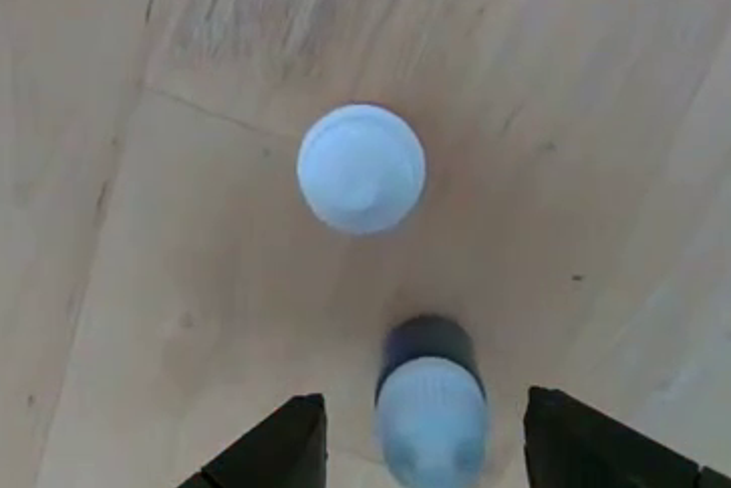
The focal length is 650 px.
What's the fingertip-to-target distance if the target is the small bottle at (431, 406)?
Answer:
That's about 5 millimetres.
